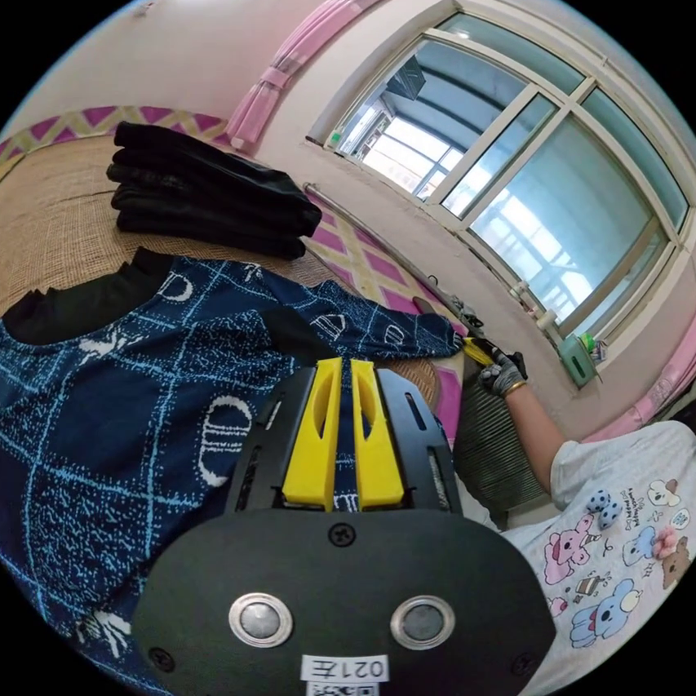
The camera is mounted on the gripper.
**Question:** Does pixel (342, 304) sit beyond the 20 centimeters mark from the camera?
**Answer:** Yes.

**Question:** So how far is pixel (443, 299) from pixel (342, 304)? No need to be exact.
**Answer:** Approximately 84 centimeters.

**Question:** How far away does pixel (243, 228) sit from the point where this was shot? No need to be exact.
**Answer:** Approximately 41 centimeters.

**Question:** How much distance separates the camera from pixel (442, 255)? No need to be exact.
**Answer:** Approximately 115 centimeters.

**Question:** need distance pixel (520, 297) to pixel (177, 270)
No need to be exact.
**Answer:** Approximately 147 centimeters.

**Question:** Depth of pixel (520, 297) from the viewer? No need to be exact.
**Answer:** Approximately 107 centimeters.

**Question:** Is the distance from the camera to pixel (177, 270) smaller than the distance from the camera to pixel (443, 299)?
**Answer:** Yes.

